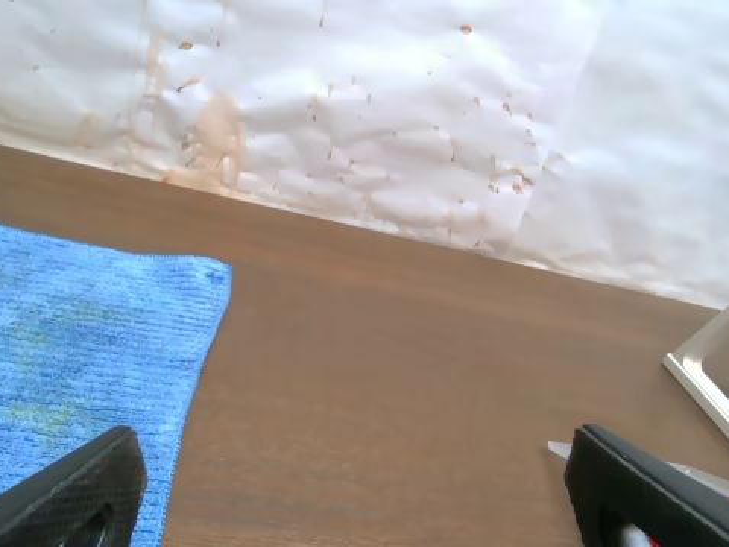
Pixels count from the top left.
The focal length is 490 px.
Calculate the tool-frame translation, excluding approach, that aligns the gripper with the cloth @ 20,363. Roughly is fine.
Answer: 0.21 m left, 0.11 m down.
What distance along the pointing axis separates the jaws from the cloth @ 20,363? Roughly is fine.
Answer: ~0.16 m.
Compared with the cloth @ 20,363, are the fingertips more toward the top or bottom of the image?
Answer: Bottom.
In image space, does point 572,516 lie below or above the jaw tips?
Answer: Below.
